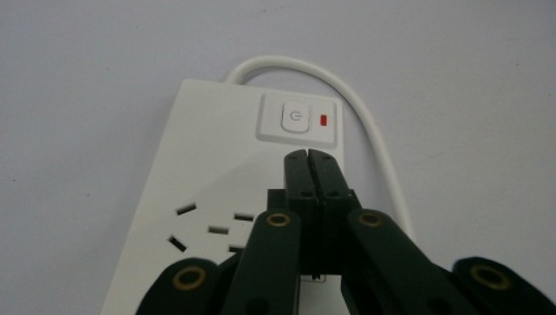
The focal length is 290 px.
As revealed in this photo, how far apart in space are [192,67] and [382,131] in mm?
127

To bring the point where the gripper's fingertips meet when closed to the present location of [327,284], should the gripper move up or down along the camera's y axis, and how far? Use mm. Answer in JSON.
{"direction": "down", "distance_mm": 32}

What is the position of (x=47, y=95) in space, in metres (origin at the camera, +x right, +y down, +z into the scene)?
(-0.135, -0.037, 0.165)

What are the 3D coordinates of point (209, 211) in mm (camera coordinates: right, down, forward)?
(-28, 22, 115)

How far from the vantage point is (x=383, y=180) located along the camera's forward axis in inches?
6.16

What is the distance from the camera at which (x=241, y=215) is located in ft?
0.380

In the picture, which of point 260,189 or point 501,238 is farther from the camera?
point 501,238

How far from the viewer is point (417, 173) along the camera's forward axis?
6.30 inches

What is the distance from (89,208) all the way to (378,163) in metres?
0.151

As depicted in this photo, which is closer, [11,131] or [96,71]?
[11,131]

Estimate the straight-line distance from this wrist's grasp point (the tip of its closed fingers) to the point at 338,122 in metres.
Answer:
0.044

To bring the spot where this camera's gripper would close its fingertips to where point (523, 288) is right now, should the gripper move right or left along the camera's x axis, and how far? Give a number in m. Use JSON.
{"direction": "right", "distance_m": 0.037}

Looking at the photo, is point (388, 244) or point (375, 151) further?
point (375, 151)

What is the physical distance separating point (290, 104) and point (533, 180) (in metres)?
0.149

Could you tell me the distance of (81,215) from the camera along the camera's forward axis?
13.4 centimetres

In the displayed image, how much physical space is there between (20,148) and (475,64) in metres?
0.293

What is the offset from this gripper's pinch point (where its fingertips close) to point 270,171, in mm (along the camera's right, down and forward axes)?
(-13, -1, 12)

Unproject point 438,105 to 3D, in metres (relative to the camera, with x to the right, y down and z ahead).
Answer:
(0.105, -0.034, 0.186)

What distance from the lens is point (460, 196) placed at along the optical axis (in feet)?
0.511

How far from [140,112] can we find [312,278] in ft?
0.449

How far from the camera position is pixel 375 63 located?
0.200 metres

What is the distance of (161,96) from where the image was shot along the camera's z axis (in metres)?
0.171

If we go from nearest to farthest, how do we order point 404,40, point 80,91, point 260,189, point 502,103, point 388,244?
1. point 388,244
2. point 260,189
3. point 80,91
4. point 502,103
5. point 404,40

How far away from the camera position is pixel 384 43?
0.693 feet

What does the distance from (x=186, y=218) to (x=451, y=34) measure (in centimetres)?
23.9

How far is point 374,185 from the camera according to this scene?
0.154 m

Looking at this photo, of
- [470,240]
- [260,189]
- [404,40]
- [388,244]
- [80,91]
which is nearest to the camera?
[388,244]
